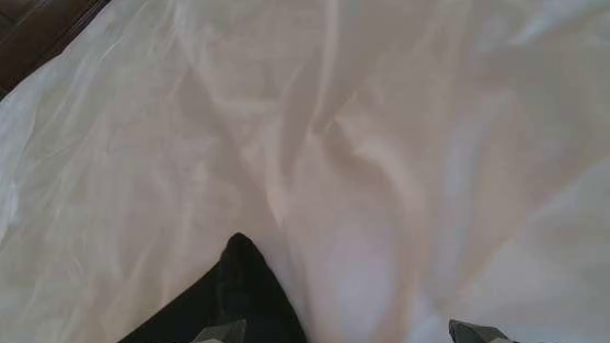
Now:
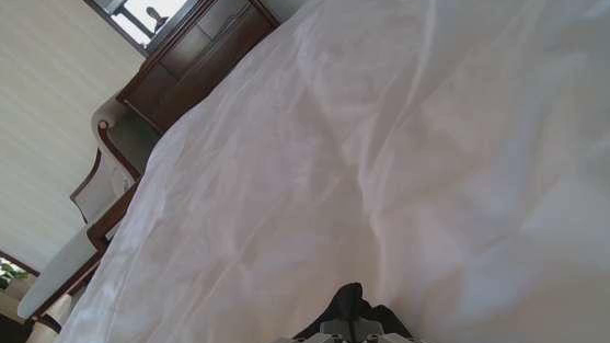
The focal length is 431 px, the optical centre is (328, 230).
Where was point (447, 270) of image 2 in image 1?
[389, 335]
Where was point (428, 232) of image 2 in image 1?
[362, 284]
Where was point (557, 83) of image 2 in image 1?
[491, 120]
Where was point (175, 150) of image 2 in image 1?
[24, 126]
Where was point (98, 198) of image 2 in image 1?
out of view
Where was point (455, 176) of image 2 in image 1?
[386, 218]
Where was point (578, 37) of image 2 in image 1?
[506, 65]
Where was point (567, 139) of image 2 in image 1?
[509, 192]
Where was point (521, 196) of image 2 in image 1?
[466, 255]
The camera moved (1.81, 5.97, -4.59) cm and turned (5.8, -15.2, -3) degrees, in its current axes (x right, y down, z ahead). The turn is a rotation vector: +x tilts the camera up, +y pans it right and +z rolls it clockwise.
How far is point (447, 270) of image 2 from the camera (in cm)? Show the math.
Same point in image 1: (389, 335)
Lens distortion: small
Corrected for the turn = (389, 335) rotated by (-5.8, 15.2, 3) degrees = (510, 400)
Parallax in y = 400 − 270 = 130 px
Pixels from centre = 400 − 230 = 170 px
Depth = (focal length × move down − pixels from centre × move ahead) / parallax = (431 × 5.97 − 170 × (-4.59)) / 130 = (2573.07 − (-780.3)) / 130 = 3353.37 / 130 = 25.8 cm
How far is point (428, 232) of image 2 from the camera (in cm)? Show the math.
Same point in image 1: (362, 284)
Lens distortion: small
Corrected for the turn = (362, 284) rotated by (-5.8, 15.2, 3) degrees = (480, 339)
Parallax in y = 339 − 232 = 107 px
Pixels from centre = 339 − 230 = 109 px
Depth = (focal length × move down − pixels from centre × move ahead) / parallax = (431 × 5.97 − 109 × (-4.59)) / 107 = (2573.07 − (-500.31)) / 107 = 3073.38 / 107 = 28.7 cm
